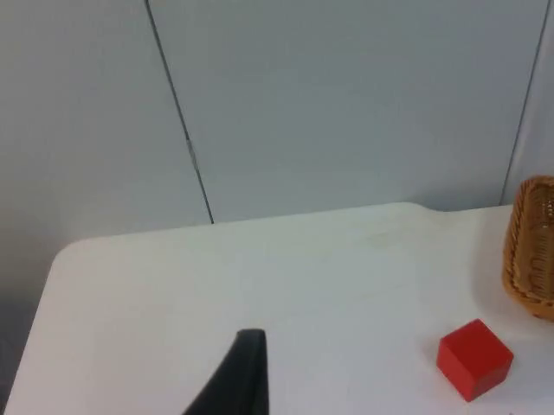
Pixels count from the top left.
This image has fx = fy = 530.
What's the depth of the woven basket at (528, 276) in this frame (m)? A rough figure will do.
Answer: 0.58 m.
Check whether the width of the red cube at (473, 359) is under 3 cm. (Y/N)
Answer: N.
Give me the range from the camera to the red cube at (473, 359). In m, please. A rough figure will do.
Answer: 0.49 m.
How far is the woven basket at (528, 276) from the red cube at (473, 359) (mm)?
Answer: 144 mm.
